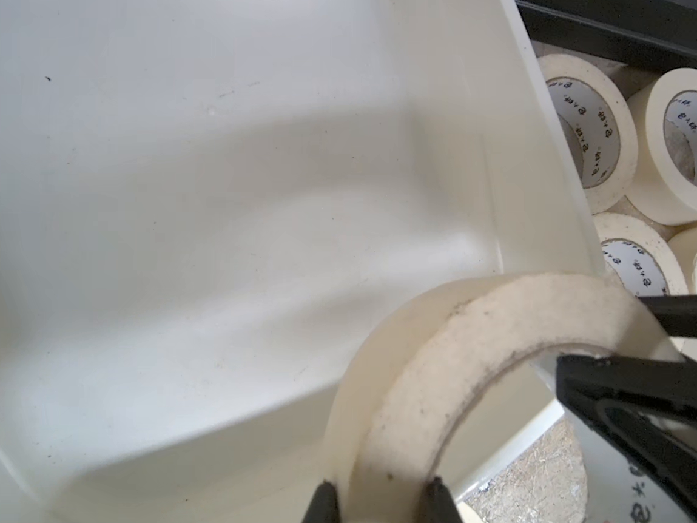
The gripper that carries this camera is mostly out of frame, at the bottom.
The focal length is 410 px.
[request] The art tape @ column 682, row 189, relative to the gripper: left side or right side? Reply in plain English.
[reply] The side of the gripper that the art tape @ column 682, row 189 is on is the right.
[request] left/right distance from the fingertips to the smooth white plastic tub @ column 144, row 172
Reply in plain English.
[reply] The side offset from the fingertips to the smooth white plastic tub works out to 14.5cm to the left.
[request] how far is the art tape @ column 682, row 189 in front of gripper along the direction its pointing
Reply in plain English.
[reply] The approach depth from the fingertips to the art tape @ column 682, row 189 is about 25.0cm.
